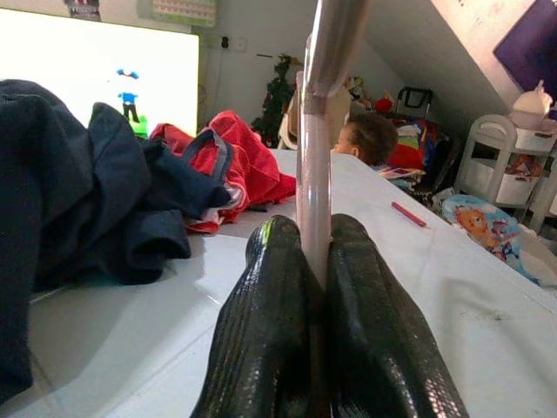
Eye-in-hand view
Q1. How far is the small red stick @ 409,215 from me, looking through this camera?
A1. 0.480 m.

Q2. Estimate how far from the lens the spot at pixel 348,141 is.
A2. 1.070 m.

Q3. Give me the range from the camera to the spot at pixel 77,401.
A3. 0.176 m.

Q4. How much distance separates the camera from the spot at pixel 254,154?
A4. 0.455 m.

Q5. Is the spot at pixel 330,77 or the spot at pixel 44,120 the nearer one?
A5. The spot at pixel 330,77.

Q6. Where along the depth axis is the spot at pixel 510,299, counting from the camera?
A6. 0.319 m.

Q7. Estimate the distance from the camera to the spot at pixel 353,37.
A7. 0.072 m.

